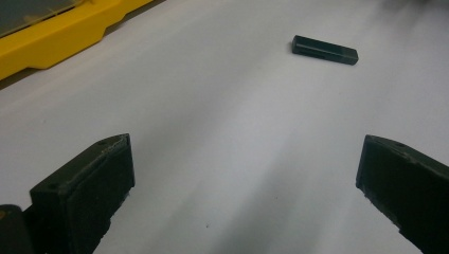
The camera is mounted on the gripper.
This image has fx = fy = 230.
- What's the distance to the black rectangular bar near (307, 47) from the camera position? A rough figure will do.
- 207 millimeters
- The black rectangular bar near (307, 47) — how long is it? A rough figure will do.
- 62 millimeters
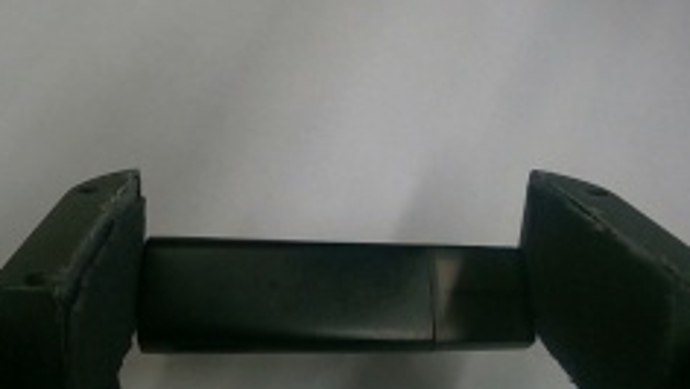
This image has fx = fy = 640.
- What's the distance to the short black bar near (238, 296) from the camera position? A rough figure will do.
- 83 millimeters
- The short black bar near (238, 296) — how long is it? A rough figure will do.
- 51 millimeters
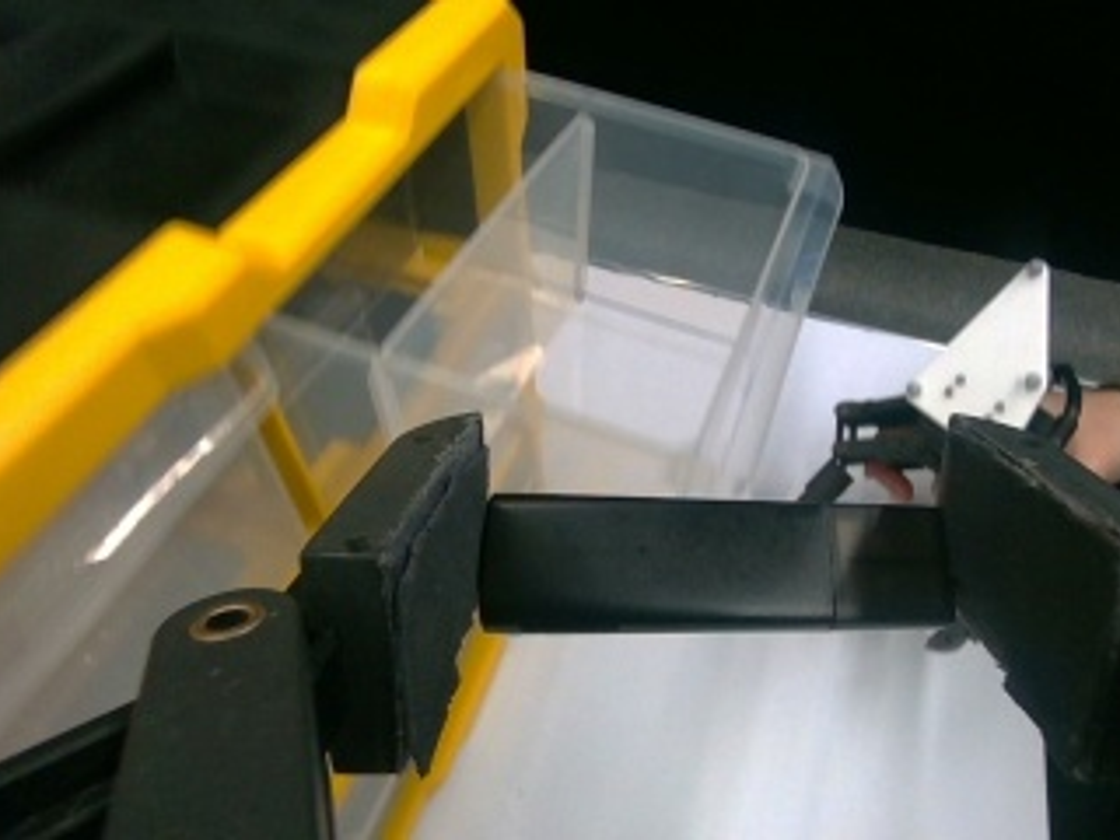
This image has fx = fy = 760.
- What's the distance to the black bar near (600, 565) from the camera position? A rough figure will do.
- 83 millimeters
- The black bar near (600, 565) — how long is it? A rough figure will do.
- 51 millimeters
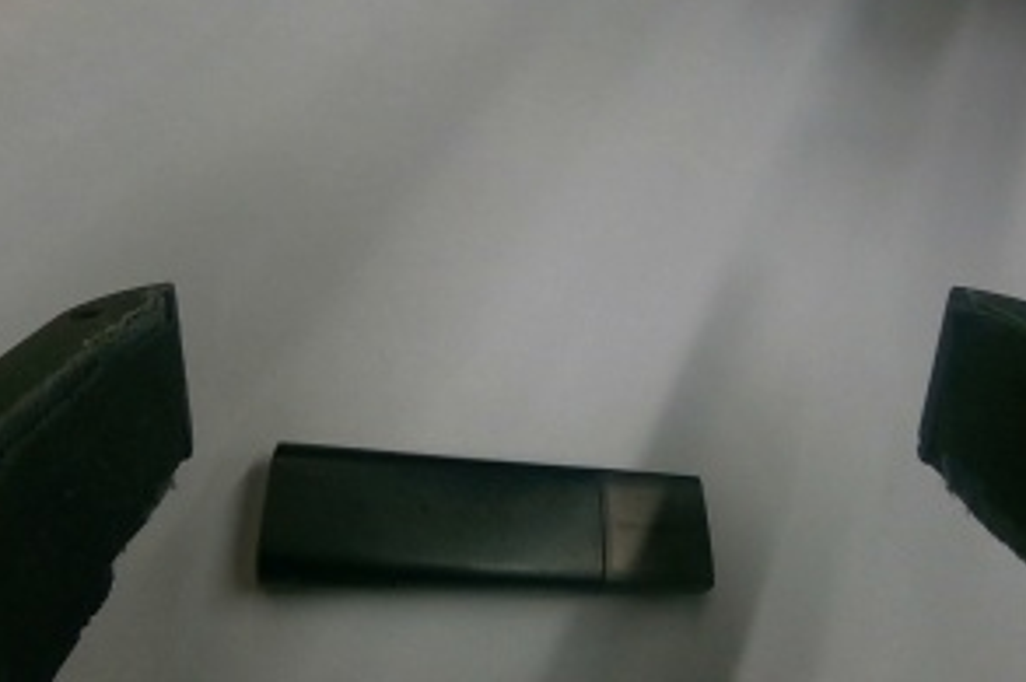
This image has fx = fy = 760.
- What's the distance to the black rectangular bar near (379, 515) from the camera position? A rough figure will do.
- 98 millimeters
